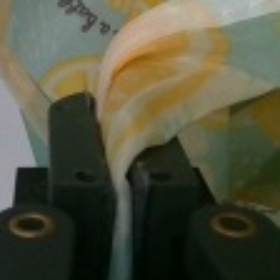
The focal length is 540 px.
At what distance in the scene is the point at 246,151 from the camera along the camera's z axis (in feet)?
0.447

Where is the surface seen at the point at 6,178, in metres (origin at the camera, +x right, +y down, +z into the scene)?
(-0.047, 0.014, 0.185)

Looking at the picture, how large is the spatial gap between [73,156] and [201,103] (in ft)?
0.086

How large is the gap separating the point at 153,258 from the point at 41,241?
0.86 inches

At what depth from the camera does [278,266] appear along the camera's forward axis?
67 mm

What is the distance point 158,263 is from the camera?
8.4cm

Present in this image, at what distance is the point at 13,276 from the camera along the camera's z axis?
6.2 centimetres

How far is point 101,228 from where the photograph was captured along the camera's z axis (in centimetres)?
8.1

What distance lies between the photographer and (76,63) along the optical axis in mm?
138

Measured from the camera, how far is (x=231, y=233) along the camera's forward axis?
0.241 ft

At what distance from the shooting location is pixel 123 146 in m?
0.091

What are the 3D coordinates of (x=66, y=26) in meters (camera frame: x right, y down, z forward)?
(-0.020, -0.030, 0.140)

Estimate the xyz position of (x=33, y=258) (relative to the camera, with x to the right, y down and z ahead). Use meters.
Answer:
(-0.013, 0.014, 0.065)

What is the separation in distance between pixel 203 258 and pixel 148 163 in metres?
0.021

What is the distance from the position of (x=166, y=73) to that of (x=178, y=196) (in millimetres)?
26

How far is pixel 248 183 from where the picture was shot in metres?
0.139
